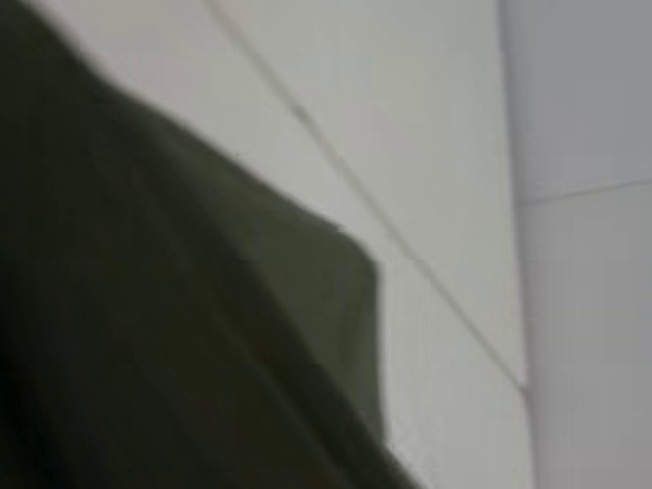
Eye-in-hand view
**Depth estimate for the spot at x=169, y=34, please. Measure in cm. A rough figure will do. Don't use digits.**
thirty-four centimetres

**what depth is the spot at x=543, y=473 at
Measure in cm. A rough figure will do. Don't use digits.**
eighty-two centimetres

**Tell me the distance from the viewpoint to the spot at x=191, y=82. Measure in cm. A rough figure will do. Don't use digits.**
thirty-five centimetres

